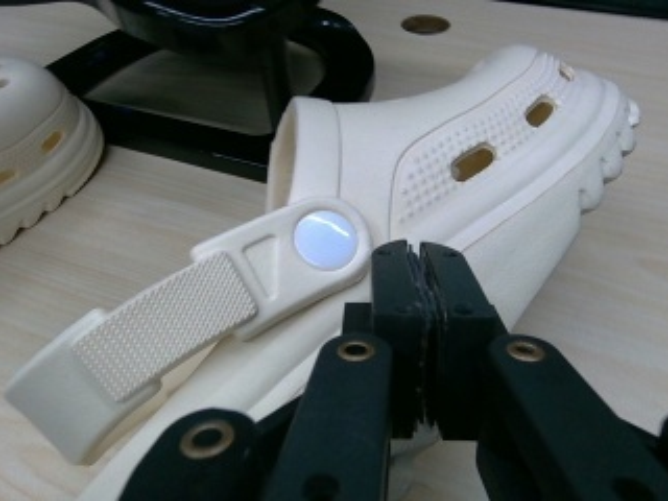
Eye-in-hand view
Operator: Which is at a greater distance from the camera, the heel strap at (193,314) or the tipped clog at (474,157)?
Robot: The tipped clog.
Operator: What's the camera depth reading for the spot at pixel (318,282)?
Robot: About 115 millimetres.
Operator: How far does the spot at pixel (213,65) sit from the tipped clog at (474,157)?
Robot: About 320 millimetres.
